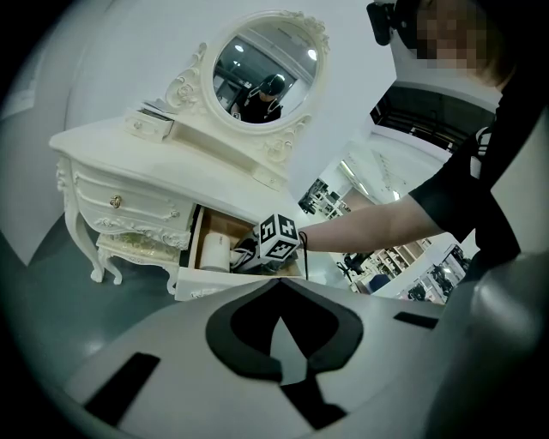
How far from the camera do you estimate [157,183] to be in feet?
0.71

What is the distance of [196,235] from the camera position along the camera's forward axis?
263 millimetres

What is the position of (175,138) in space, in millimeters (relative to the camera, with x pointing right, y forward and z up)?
(-406, 403, 316)

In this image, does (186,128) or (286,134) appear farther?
(286,134)

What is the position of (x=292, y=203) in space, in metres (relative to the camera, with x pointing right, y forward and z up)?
(0.091, 0.676, 0.067)

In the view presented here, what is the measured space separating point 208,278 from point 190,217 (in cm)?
22.2

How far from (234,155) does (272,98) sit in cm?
34.2

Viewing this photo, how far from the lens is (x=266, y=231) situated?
10.53 inches

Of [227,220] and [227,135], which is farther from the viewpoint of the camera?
[227,135]

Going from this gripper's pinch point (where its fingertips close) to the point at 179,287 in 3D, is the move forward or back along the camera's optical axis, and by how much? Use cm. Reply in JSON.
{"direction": "forward", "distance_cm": 5.7}

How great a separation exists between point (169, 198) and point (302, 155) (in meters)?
0.70

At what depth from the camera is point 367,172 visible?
3.74m

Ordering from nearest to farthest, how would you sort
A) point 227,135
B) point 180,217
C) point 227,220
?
point 180,217, point 227,220, point 227,135

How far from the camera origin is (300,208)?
68.8cm

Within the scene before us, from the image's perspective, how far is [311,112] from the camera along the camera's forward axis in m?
0.57

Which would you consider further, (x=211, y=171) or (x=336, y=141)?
(x=336, y=141)

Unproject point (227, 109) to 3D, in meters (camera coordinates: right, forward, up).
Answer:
(-0.216, 0.470, 0.485)

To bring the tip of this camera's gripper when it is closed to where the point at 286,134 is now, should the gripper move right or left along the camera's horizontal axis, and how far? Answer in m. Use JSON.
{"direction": "right", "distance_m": 0.046}

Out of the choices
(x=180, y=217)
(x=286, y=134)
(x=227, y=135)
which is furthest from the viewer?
(x=286, y=134)

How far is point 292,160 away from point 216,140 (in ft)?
1.42

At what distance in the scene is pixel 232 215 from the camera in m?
0.34

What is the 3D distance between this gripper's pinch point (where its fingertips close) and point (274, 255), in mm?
155

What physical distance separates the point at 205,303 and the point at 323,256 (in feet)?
9.15

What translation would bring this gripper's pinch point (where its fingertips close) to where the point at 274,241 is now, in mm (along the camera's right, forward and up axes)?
(-11, 127, 7)

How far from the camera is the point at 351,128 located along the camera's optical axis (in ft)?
2.26

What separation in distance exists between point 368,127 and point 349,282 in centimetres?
340.2

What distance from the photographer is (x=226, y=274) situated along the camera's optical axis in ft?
0.67
